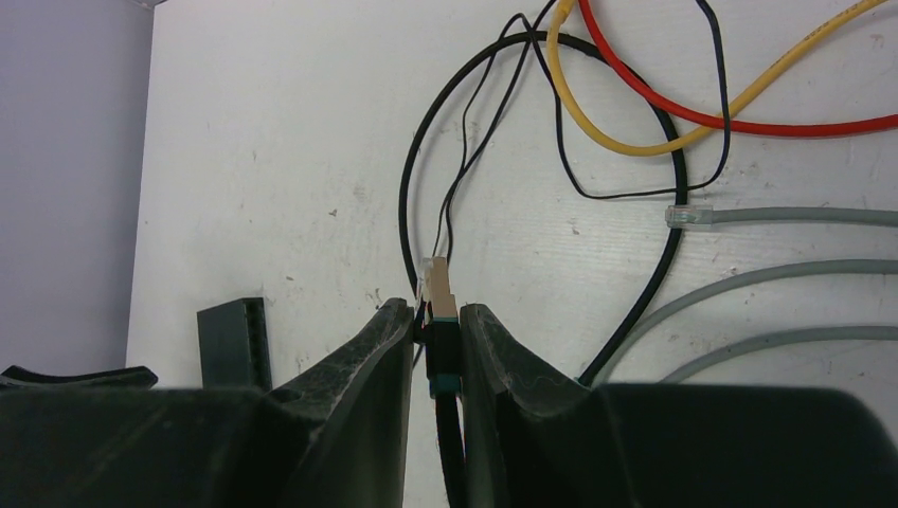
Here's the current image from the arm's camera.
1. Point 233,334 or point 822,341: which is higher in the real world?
point 233,334
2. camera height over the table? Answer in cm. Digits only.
29.5
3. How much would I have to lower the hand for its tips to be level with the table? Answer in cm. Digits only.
17.4
